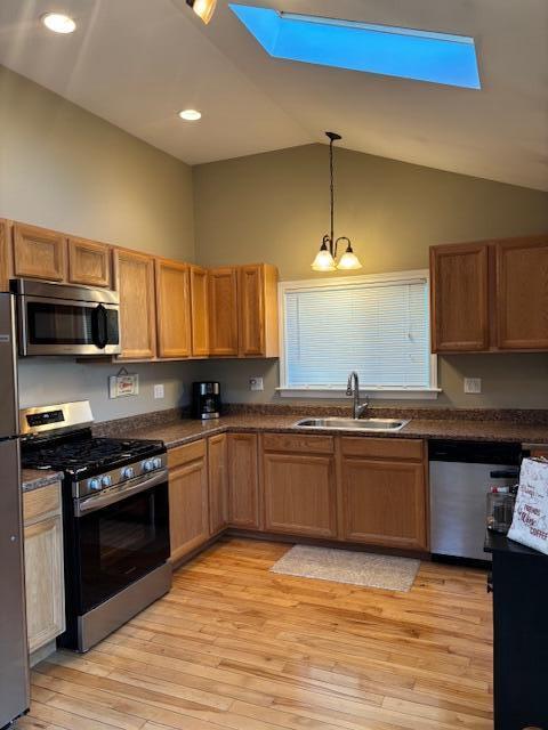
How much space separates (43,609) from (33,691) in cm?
32

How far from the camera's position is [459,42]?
215cm

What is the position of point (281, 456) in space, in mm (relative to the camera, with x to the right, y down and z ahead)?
(53, 659, 3779)

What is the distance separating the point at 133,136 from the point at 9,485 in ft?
9.42

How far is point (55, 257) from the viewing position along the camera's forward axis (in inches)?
111

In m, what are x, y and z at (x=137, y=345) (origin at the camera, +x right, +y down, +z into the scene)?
(-0.90, -0.13, 3.48)

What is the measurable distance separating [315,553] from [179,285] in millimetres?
2181

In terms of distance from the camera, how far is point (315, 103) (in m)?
3.14

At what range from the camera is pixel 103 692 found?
7.36 feet

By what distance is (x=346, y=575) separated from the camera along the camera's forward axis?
333cm

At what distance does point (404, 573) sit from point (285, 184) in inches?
121

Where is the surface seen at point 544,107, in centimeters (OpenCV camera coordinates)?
(116, -111, 227)

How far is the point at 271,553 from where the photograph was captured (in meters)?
3.73

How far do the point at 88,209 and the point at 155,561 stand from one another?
90.0 inches

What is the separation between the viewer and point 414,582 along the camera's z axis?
320 cm

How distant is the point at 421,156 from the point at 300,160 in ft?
3.52

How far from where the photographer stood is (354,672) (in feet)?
7.68

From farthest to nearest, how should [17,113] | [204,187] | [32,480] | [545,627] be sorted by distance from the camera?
[204,187], [17,113], [32,480], [545,627]

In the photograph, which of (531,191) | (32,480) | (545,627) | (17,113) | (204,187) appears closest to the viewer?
(545,627)

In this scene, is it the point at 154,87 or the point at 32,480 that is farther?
the point at 154,87

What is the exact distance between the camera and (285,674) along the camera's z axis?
7.68 ft

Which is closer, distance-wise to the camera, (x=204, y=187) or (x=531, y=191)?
(x=531, y=191)
